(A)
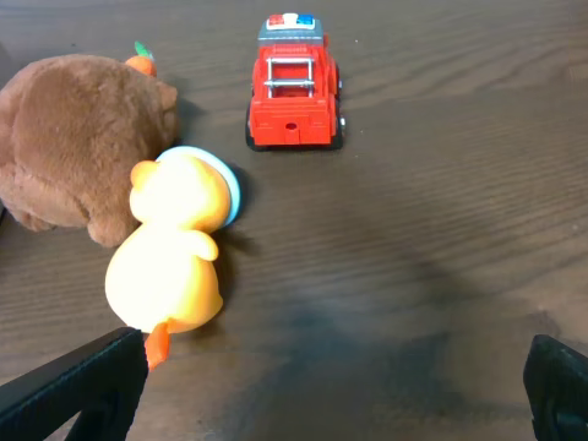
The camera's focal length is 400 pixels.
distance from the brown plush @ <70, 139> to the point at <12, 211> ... 59 millimeters
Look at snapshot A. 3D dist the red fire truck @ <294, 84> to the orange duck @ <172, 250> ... 119 millimeters
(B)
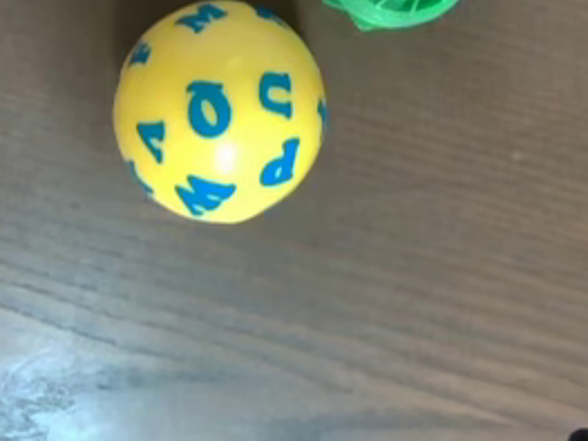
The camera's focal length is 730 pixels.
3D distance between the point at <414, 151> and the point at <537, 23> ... 64 millimeters
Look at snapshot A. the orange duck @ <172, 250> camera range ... 192 millimeters
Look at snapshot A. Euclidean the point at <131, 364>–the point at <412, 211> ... 191 millimeters
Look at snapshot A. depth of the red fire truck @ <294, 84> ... 235 millimeters
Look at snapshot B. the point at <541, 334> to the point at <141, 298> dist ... 151 millimeters
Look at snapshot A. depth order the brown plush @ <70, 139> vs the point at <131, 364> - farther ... the brown plush @ <70, 139>
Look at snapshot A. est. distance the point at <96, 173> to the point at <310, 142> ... 123 millimeters
